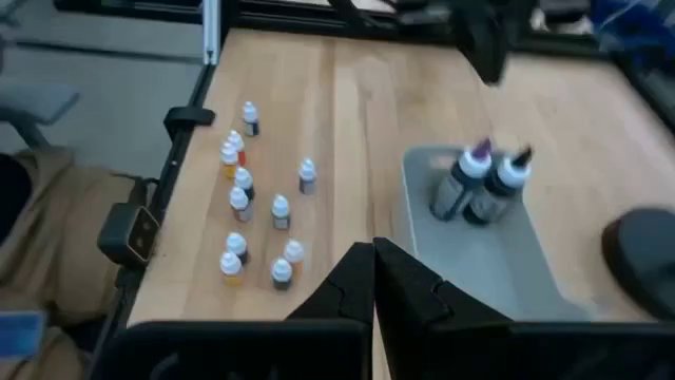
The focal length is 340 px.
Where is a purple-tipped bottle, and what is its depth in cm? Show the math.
Pixel: (458, 185)
Opposite edges: (451, 169), (476, 189)
Size in the image = √((476 - 451)² + (189 - 169)²) = 32 px
True size ≈ 3.2 cm
Depth = focal length · true size / size in the image = 340 · 3.2 / 32 = 34.0 cm
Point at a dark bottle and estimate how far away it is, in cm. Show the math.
Pixel: (504, 181)
Opposite edges: (488, 175), (515, 198)
Size in the image = √((515 - 488)² + (198 - 175)²) = 35 px
True size ≈ 3.7 cm
Depth = focal length · true size / size in the image = 340 · 3.7 / 35 = 35.9 cm
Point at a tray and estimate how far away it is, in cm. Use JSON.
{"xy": [488, 259], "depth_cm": 37.7}
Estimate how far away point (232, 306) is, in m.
0.323
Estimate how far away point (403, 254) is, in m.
0.092
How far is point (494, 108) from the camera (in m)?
0.537
